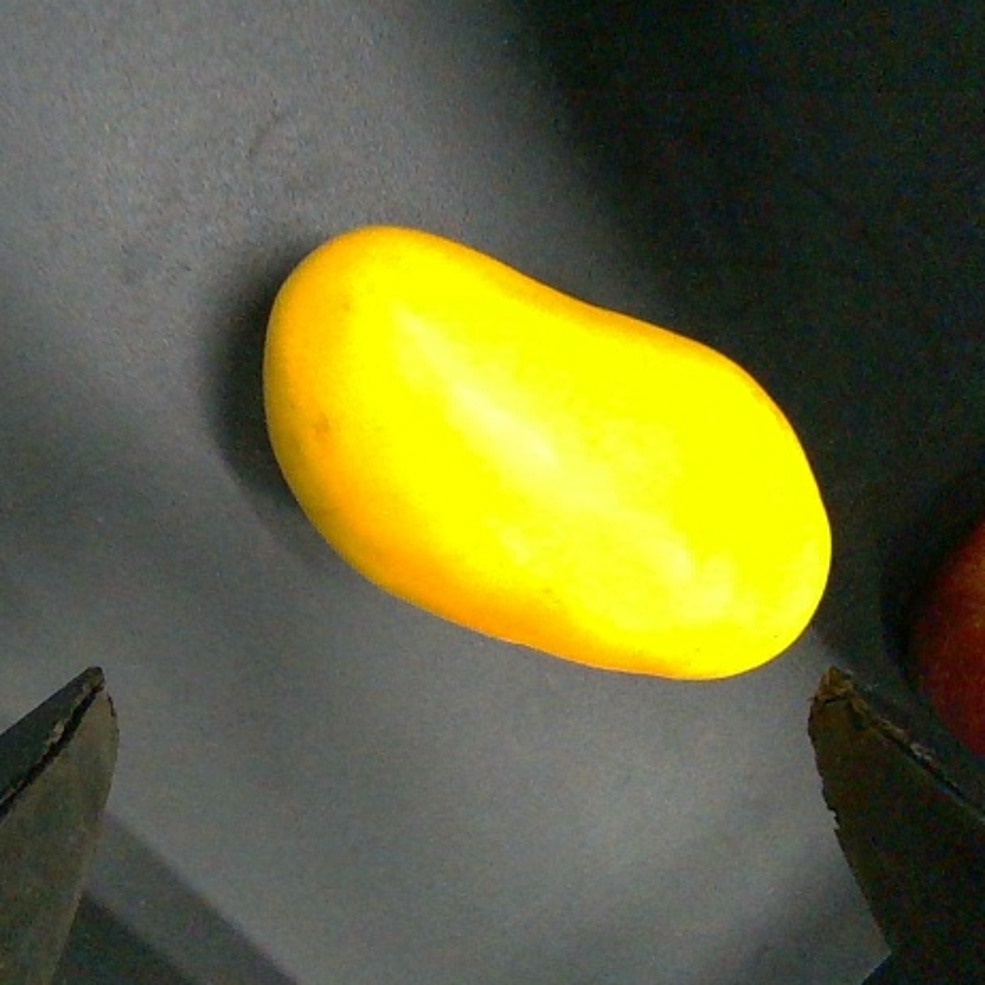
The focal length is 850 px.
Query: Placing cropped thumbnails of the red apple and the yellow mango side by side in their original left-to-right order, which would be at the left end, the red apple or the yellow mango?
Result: the yellow mango
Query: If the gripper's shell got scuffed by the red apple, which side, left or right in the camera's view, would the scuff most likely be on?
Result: right
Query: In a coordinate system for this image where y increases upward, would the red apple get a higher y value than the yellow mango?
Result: no
